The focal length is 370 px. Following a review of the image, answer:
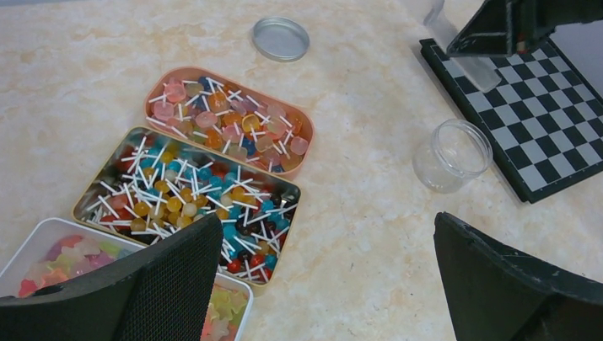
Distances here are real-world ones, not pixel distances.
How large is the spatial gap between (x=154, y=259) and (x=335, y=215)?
0.352 meters

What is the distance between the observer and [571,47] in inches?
26.79

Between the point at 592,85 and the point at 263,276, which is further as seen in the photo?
the point at 592,85

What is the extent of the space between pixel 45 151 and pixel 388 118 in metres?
0.425

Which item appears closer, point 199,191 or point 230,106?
point 199,191

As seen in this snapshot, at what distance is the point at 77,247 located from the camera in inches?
13.49

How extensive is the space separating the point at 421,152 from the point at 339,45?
225mm

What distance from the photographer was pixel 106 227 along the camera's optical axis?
1.167 ft

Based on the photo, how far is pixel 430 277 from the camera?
423 millimetres

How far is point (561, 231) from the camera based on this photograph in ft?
1.625

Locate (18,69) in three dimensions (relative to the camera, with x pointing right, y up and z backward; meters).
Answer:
(-0.330, 0.118, -0.449)

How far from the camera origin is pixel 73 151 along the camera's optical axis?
414mm

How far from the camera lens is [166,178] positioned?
1.290 ft

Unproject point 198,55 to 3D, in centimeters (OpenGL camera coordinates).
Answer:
(-14.1, 16.0, -51.6)

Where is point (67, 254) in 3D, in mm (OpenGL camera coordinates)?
(-210, -76, -339)

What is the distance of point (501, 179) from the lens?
0.519 meters

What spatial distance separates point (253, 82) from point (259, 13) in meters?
0.145

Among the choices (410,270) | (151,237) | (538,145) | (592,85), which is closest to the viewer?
(151,237)

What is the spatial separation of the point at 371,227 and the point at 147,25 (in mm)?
413

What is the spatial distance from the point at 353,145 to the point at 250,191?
166 millimetres

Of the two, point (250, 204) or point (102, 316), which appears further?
point (250, 204)

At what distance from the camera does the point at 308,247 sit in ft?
1.353

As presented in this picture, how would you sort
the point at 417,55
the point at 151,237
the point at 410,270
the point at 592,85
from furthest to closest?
the point at 592,85 → the point at 417,55 → the point at 410,270 → the point at 151,237
